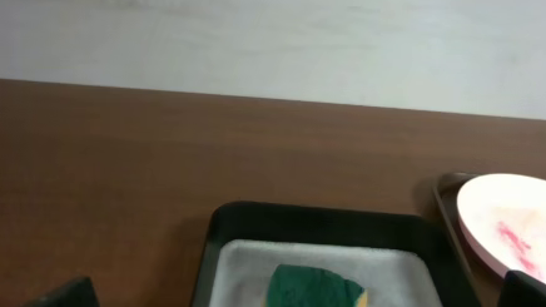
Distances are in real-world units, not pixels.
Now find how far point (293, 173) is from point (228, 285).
0.172 meters
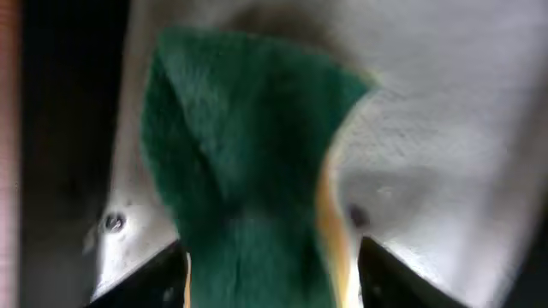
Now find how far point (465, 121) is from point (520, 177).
0.035 meters
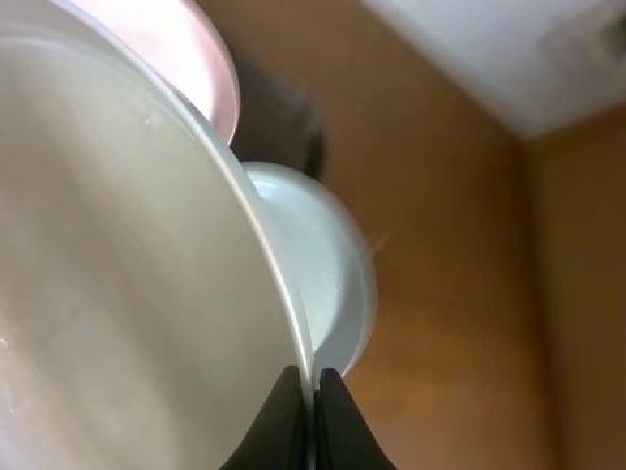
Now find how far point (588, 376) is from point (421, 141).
0.459 meters
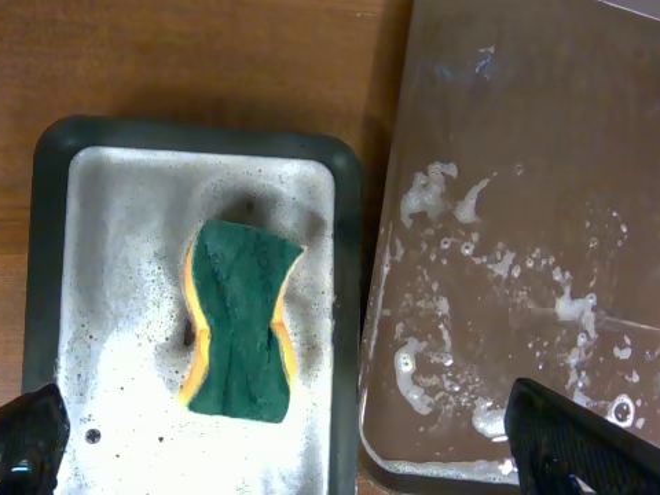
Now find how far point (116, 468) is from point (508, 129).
0.365 meters
